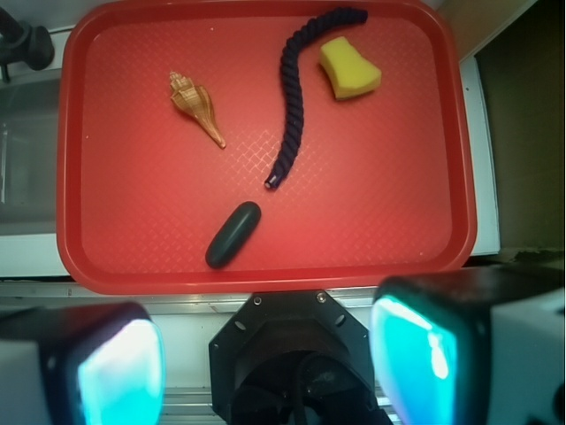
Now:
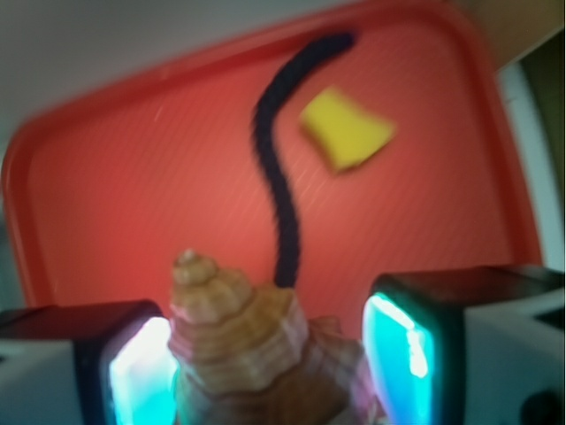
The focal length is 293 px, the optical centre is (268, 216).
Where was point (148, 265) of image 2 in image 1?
[174, 136]
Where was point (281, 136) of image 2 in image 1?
[300, 67]
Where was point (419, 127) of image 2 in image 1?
[397, 86]
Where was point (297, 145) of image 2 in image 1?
[310, 76]
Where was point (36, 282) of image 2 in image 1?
[71, 130]
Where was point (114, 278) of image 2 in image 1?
[142, 141]
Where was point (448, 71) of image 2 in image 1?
[424, 55]
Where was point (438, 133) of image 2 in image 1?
[409, 93]
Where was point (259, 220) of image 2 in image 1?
[270, 121]
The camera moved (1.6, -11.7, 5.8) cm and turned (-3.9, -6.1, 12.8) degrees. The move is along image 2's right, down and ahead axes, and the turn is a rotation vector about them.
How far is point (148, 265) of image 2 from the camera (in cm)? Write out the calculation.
Match in image 1: (174, 136)
Lens distortion: small
With the camera's turn undone = (174, 136) rotated by (3.9, 6.1, -12.8) degrees = (189, 136)
Parallax in y = 136 − 265 = -129 px
Pixels from centre = 136 − 216 = -80 px
Depth = (focal length × move down − pixels from centre × move ahead) / parallax = (293 × (-11.7) − (-80) × 5.8) / (-129) = (-3428.1 − (-464)) / (-129) = -2964.1 / (-129) = 23.0 cm
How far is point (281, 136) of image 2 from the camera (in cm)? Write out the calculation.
Match in image 1: (300, 67)
Lens distortion: small
With the camera's turn undone = (300, 67) rotated by (3.9, 6.1, -12.8) degrees = (296, 32)
Parallax in y = 32 − 136 = -104 px
Pixels from centre = 32 − 216 = -184 px
Depth = (focal length × move down − pixels from centre × move ahead) / parallax = (293 × (-11.7) − (-184) × 5.8) / (-104) = (-3428.1 − (-1067.2)) / (-104) = -2360.9 / (-104) = 22.7 cm
